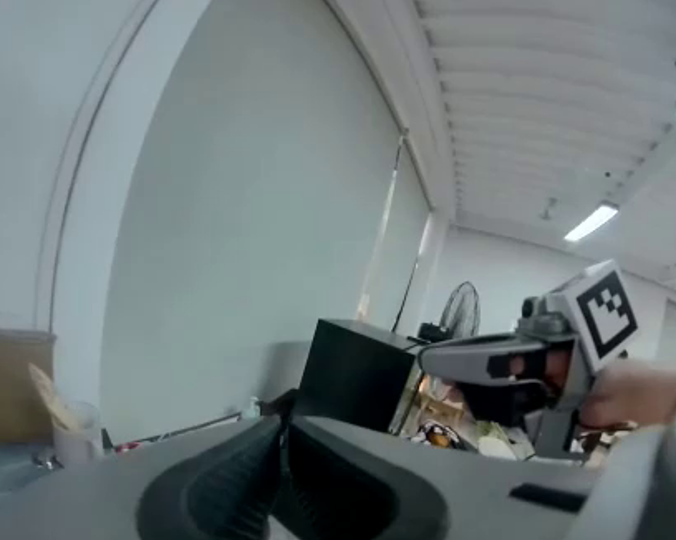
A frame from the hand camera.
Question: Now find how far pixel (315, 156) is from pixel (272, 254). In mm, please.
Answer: 524 mm

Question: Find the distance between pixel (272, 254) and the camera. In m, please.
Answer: 1.029 m

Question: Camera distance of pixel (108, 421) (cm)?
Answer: 49.3 cm

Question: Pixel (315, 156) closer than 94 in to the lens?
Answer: Yep

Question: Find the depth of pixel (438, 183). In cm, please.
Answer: 319.6 cm

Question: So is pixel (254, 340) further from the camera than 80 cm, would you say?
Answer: Yep

